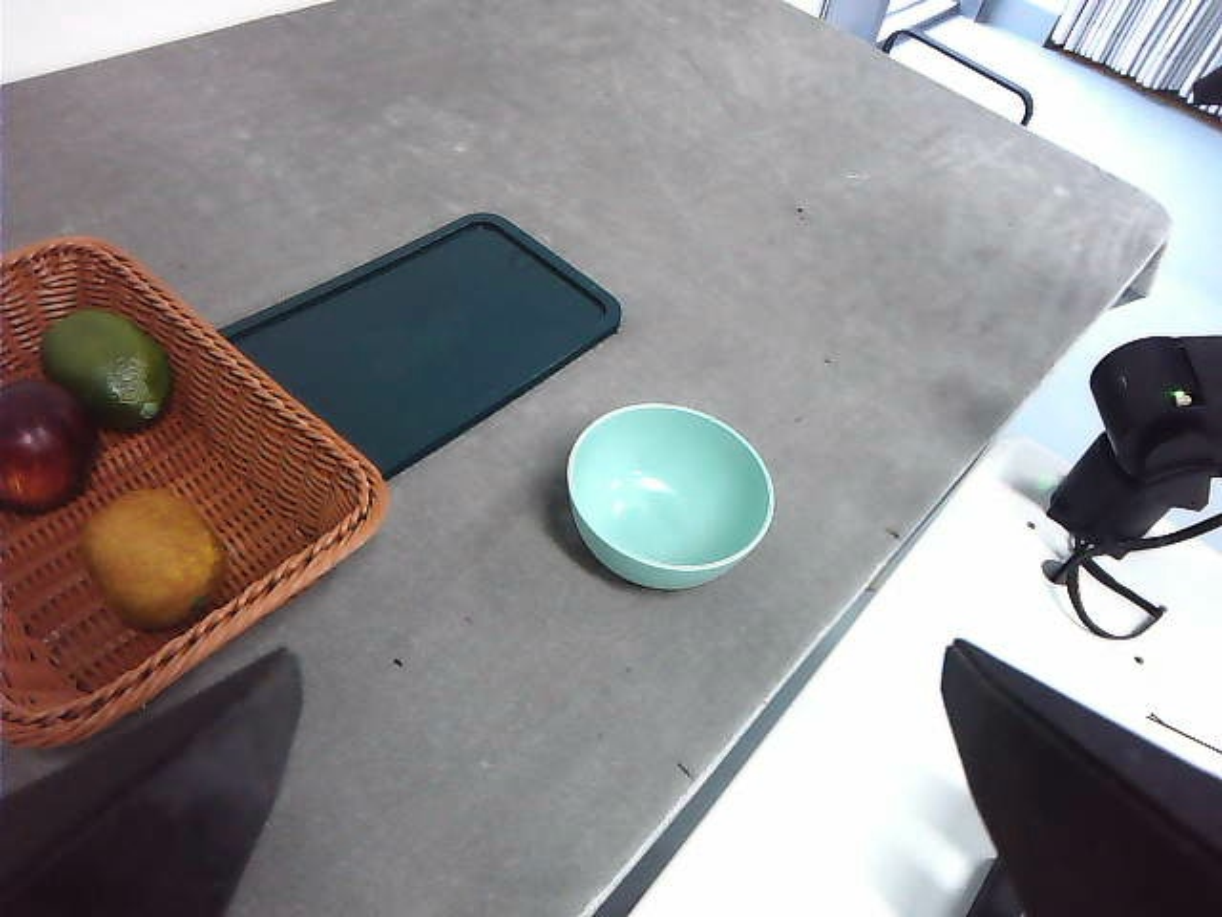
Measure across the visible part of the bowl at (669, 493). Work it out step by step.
Actual span: about 11.5 cm
Edges: (670, 405), (670, 591)
Span in pixels = 591 - 405 = 186 px
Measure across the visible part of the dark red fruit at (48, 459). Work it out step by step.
Actual span: about 6.5 cm
Edges: (48, 383), (48, 509)
Span in pixels = 509 - 383 = 126 px
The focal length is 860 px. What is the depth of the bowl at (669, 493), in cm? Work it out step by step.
Distance from the camera = focal length * actual span / span in pixels = 860 * 11.5 / 186 = 53.2 cm
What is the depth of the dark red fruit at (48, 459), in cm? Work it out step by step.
Distance from the camera = focal length * actual span / span in pixels = 860 * 6.5 / 126 = 44.4 cm
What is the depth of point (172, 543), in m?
0.415
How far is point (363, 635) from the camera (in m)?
0.460
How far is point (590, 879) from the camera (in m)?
0.402
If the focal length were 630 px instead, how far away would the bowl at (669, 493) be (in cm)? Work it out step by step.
Distance from the camera = focal length * actual span / span in pixels = 630 * 11.5 / 186 = 39.0 cm
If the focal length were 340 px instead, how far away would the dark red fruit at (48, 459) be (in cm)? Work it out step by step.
Distance from the camera = focal length * actual span / span in pixels = 340 * 6.5 / 126 = 17.5 cm
